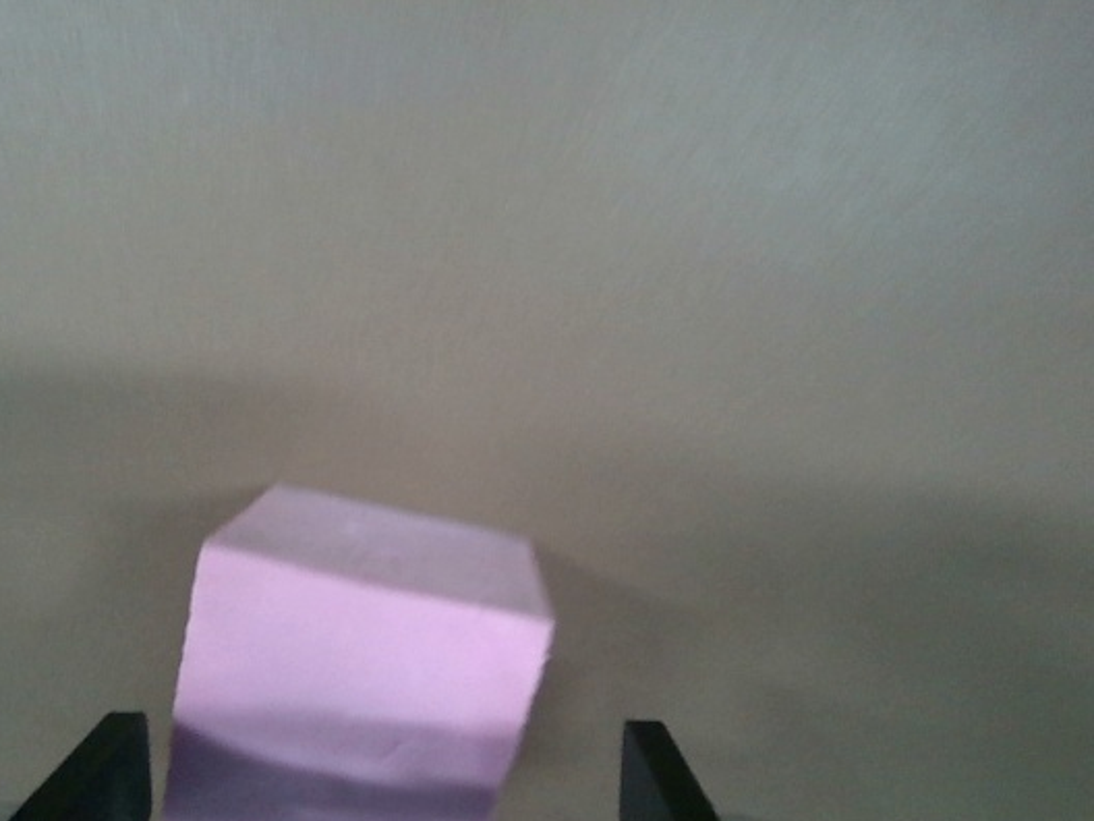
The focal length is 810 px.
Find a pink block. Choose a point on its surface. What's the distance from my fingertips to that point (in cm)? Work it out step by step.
Where the fingertips would meet: pixel (387, 760), depth ≈ 16.4 cm
Pink block: pixel (363, 654), depth ≈ 14.2 cm
Forward = object depth − fingertip depth = 14.2 − 16.4 = -2.2 cm
Right of the fingertips ≈ -0.3 cm
Down from the fingertips ≈ -2.7 cm
Total distance = √(forward² + right² + down²) = √((-2.2)² + (-0.3)² + (-2.7)²) = 3.5 cm
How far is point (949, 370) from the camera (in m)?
0.185
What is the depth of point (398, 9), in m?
0.171
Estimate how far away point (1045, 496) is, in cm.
19.1
